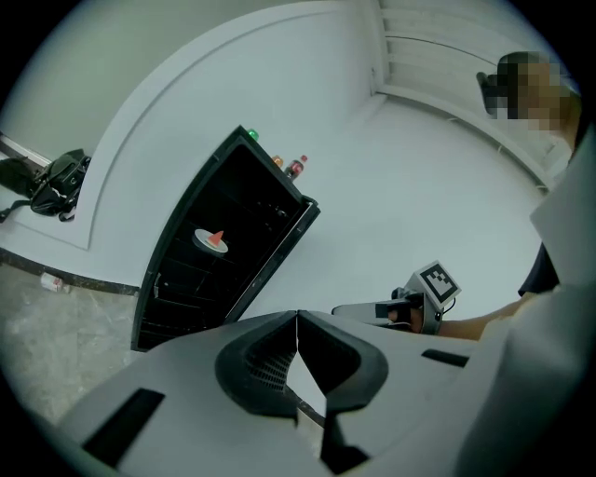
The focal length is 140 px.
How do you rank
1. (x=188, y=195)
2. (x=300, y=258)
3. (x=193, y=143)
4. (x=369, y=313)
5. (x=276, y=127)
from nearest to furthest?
(x=369, y=313)
(x=188, y=195)
(x=193, y=143)
(x=276, y=127)
(x=300, y=258)

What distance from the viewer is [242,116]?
0.53m

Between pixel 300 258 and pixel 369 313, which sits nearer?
pixel 369 313

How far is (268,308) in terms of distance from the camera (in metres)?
0.92

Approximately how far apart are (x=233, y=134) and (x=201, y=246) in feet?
1.32

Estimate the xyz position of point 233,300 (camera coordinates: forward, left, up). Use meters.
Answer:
(0.570, 0.289, -0.269)

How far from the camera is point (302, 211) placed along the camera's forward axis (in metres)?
0.56

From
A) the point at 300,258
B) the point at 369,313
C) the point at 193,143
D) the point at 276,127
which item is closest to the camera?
the point at 369,313

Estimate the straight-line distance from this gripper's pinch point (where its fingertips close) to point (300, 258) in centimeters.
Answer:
80.9

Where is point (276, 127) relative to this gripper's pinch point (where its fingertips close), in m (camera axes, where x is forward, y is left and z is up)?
(0.545, 0.129, 0.682)

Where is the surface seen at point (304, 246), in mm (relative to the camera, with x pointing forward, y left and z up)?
(922, -46, -40)

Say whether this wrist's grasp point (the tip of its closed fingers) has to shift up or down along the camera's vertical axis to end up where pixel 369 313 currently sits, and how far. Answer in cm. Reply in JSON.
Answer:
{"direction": "down", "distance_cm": 4.8}

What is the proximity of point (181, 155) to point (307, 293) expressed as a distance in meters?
0.99

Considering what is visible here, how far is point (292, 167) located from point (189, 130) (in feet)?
1.61

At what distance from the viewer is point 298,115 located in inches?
27.27

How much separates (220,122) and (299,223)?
59.7 centimetres

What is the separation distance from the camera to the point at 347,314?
0.18 meters

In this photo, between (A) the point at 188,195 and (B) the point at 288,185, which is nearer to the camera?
(A) the point at 188,195

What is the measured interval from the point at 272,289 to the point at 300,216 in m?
0.61

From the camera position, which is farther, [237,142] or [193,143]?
[193,143]

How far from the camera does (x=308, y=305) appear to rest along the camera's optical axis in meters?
0.83

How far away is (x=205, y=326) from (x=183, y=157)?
846 millimetres

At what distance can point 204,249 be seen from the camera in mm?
487

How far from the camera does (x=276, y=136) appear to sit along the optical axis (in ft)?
2.23

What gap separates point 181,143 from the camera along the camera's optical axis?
43.0 centimetres

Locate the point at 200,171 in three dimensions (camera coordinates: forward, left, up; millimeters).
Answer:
(309, 258, 182)
